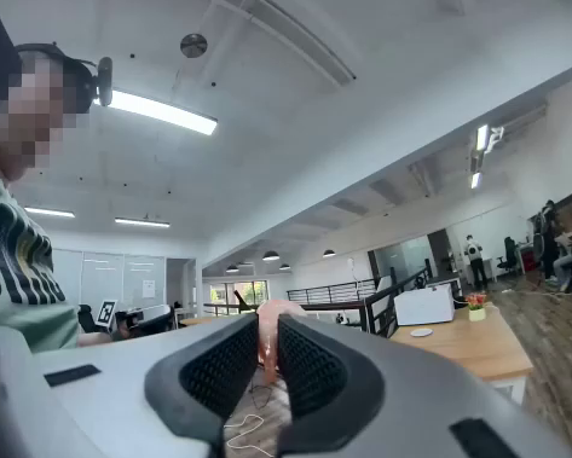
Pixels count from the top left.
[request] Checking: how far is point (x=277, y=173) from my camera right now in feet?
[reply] 9.4
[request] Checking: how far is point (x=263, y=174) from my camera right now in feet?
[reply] 10.4
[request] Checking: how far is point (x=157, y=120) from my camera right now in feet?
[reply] 7.0
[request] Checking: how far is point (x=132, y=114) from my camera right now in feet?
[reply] 6.2
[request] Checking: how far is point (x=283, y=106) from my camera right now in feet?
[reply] 7.9
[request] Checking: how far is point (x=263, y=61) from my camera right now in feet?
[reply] 5.6
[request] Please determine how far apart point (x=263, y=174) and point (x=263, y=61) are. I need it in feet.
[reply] 5.9
